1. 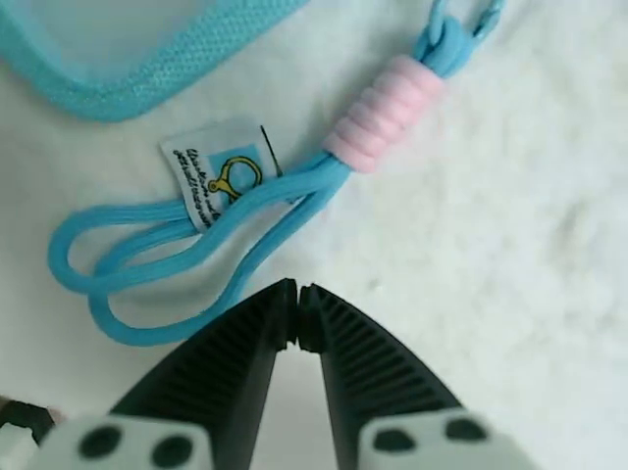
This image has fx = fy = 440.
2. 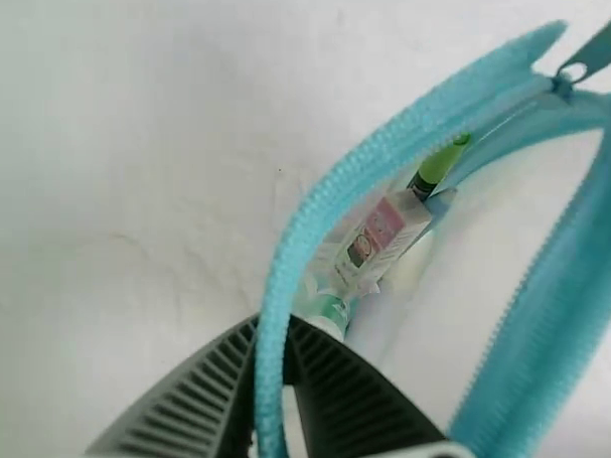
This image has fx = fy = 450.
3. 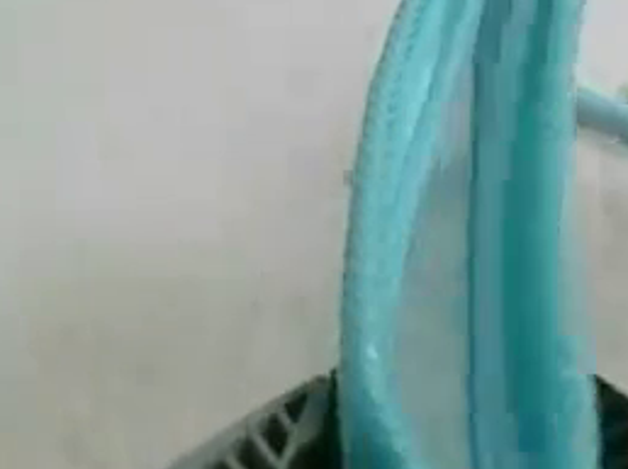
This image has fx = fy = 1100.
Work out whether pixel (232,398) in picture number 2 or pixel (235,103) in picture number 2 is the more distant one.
pixel (235,103) in picture number 2
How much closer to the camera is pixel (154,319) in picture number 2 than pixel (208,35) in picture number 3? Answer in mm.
139
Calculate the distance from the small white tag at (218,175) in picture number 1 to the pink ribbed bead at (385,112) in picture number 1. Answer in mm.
52
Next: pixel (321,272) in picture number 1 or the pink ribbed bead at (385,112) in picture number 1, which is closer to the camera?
pink ribbed bead at (385,112) in picture number 1
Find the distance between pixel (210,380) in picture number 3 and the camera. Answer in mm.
348
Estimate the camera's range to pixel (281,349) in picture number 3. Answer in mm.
351
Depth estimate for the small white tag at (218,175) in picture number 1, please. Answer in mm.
133
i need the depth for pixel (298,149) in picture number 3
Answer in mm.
393
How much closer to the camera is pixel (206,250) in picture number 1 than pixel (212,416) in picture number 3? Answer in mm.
203
